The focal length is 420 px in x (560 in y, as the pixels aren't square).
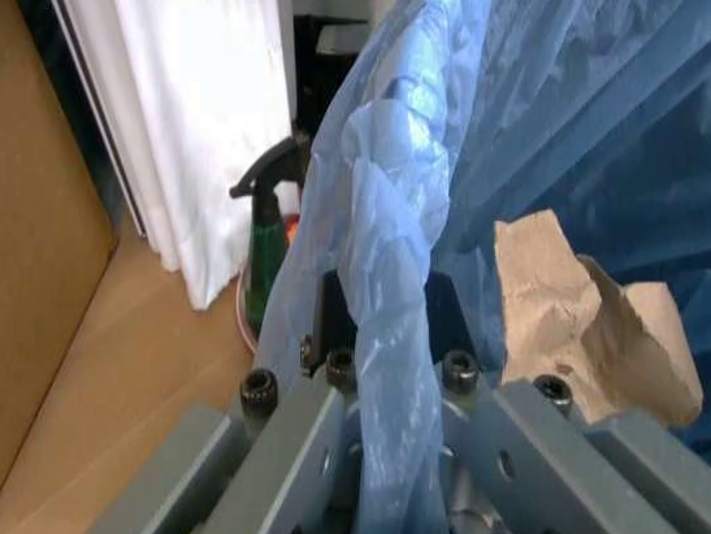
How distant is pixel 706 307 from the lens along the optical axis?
204 millimetres

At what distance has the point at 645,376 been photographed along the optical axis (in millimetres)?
170

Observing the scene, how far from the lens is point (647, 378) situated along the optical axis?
170mm

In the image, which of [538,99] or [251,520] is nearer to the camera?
[251,520]

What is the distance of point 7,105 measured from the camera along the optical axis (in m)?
0.43

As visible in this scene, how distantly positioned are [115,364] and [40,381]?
0.271 ft

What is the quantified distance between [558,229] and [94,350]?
0.60 m

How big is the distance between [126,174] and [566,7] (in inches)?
21.88

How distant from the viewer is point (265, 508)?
2.54 inches

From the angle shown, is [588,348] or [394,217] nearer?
[394,217]

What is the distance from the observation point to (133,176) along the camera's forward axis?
0.55m

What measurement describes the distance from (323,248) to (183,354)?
1.630ft

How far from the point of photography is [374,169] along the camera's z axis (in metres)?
0.10

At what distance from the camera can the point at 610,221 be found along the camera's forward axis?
8.46 inches

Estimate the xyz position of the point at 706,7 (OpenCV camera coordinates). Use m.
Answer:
(0.134, -0.075, 0.164)

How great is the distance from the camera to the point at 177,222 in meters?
0.50

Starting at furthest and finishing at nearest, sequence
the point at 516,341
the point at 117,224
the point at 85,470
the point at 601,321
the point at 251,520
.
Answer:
the point at 117,224 > the point at 85,470 > the point at 601,321 > the point at 516,341 > the point at 251,520

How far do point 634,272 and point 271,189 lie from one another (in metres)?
0.34

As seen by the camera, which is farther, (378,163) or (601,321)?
(601,321)

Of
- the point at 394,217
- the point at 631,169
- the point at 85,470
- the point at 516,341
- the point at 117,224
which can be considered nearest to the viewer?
the point at 394,217

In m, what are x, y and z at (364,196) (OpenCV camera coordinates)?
(0.002, -0.013, 0.102)

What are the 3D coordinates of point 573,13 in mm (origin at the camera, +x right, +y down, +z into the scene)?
(91, -79, 176)
